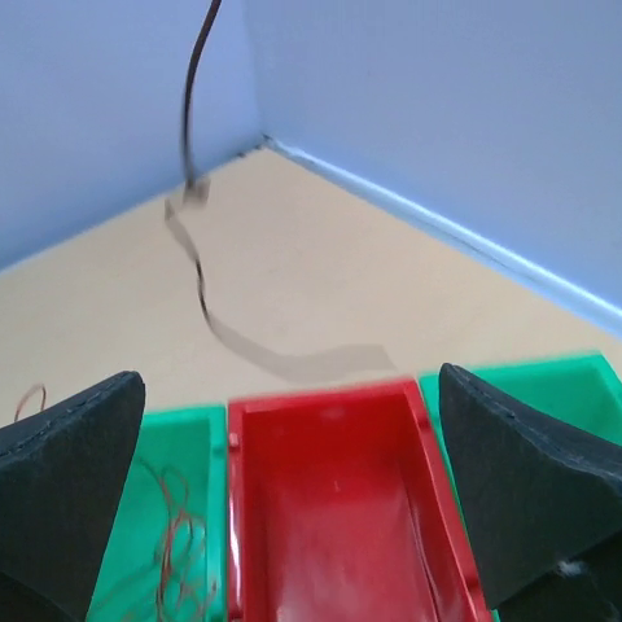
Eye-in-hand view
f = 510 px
At what distance from the camera does the red bin near (337, 520) appear? Use cm. Digits only.
34

which way to nudge the arm for the red bin near (337, 520), left or right
right

